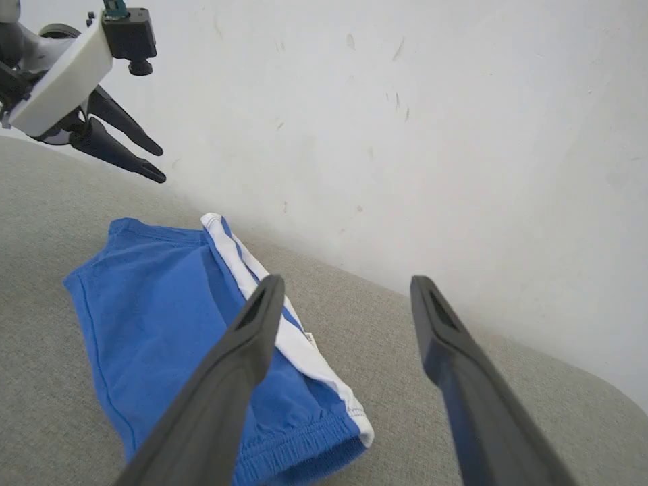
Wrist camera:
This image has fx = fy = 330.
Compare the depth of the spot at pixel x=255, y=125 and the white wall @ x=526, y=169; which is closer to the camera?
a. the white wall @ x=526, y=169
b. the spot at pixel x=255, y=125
a.
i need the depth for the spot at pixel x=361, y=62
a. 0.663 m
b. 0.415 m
b.
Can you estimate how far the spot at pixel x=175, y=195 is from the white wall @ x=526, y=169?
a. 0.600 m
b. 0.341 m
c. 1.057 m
a.
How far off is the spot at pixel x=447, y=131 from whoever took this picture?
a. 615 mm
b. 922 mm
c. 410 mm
c.
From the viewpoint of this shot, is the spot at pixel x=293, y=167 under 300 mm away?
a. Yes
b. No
b.
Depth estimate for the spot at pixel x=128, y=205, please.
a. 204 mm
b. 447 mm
b.
